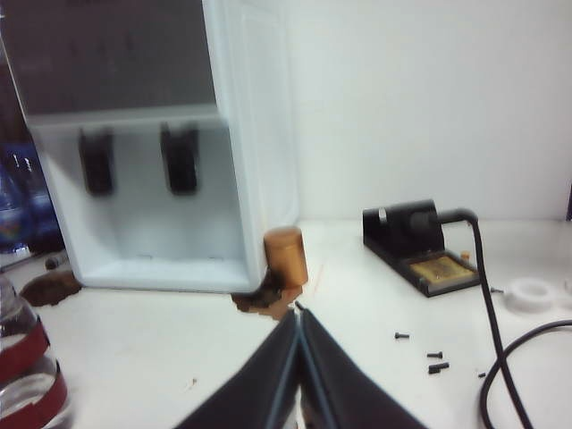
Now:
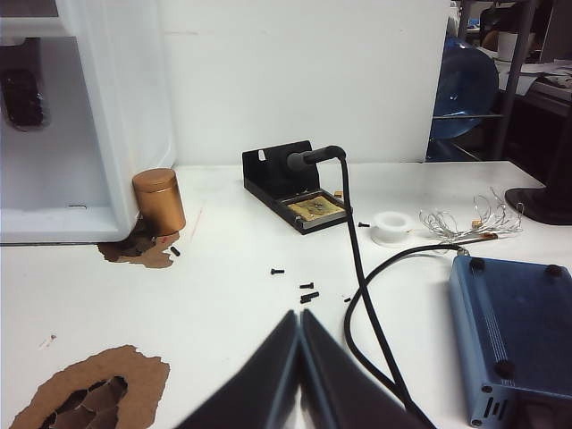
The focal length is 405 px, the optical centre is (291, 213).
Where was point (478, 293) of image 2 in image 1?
out of view
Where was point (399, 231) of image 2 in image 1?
[540, 301]
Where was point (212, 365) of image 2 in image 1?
out of view
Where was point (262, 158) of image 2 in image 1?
[382, 216]
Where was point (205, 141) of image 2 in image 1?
[325, 199]
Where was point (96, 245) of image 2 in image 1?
[229, 295]
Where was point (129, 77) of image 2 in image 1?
[265, 146]
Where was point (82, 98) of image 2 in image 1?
[228, 167]
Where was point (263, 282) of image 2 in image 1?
[387, 347]
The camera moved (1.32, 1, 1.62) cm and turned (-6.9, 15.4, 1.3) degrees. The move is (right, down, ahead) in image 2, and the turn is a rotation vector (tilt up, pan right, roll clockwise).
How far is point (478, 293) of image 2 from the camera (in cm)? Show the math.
Match in image 1: out of view, so can't triangulate
Depth ≈ 32.2 cm
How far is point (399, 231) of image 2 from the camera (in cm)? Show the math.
Match in image 1: (540, 301)
Lens distortion: small
Without the rotation = (540, 301) rotated by (6.9, -15.4, -1.3) degrees = (407, 240)
Parallax in y = 240 - 231 = 9 px, too small to triangulate
Depth ≈ 45.5 cm
